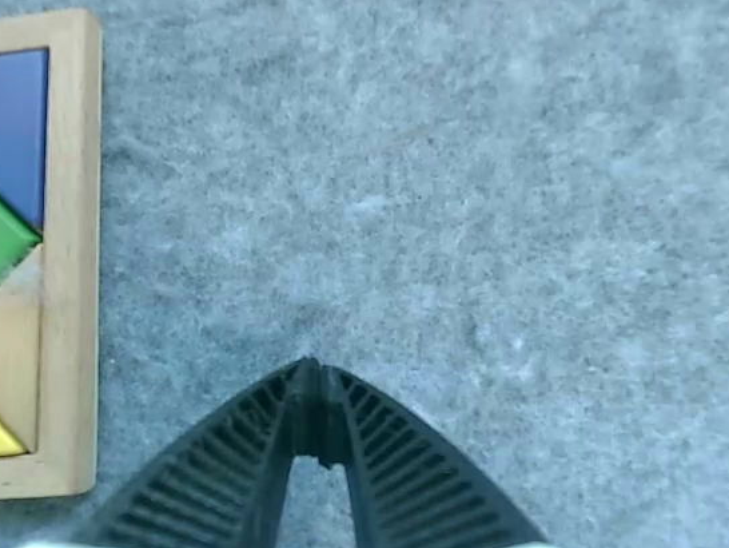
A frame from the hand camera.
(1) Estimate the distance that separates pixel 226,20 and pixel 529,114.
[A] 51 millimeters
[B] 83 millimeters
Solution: [B] 83 millimeters
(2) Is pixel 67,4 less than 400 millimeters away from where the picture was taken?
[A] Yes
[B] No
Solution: [A] Yes
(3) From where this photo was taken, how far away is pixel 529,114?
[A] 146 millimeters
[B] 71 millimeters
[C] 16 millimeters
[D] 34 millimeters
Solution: [A] 146 millimeters
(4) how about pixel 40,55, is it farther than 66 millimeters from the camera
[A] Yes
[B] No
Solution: [A] Yes
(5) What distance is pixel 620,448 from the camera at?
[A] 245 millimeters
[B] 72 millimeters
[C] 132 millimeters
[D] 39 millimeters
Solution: [C] 132 millimeters
